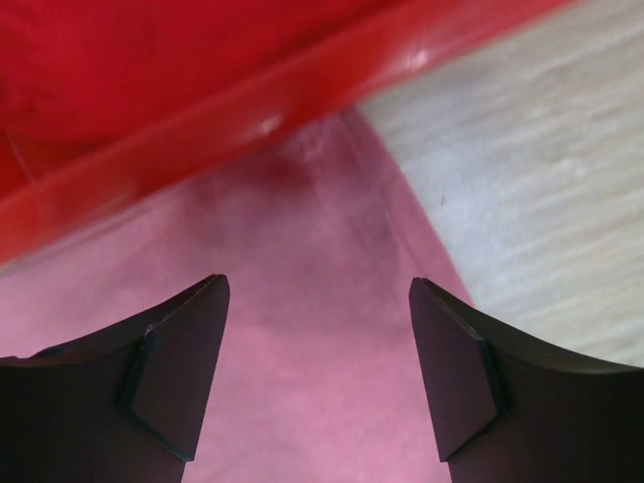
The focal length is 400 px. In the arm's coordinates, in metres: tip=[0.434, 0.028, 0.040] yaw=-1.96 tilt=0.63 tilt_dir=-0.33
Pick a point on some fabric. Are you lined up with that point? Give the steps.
Fabric: pixel (314, 225)
Spot straight below the gripper: (319, 267)
Offset right in the image ≈ -0.002 m
Offset up in the image ≈ 0.019 m
Image right, in the arm's axes = (cos(yaw), sin(yaw)) = (cos(-1.96), sin(-1.96)) = (-0.379, -0.925)
Image up, in the arm's axes = (-sin(yaw), cos(yaw)) = (0.925, -0.379)
Move = offset right · image right + offset up · image up = -0.002 · (-0.379, -0.925) + 0.019 · (0.925, -0.379) = (0.018, -0.005) m
Goal = tip + move = (0.434, 0.028) + (0.018, -0.005) = (0.452, 0.023) m
Distance to move = √(0.018² + (-0.005)²) = 0.019 m
Lined up (within 0.02 m)? 0.019 < 0.02, so yes
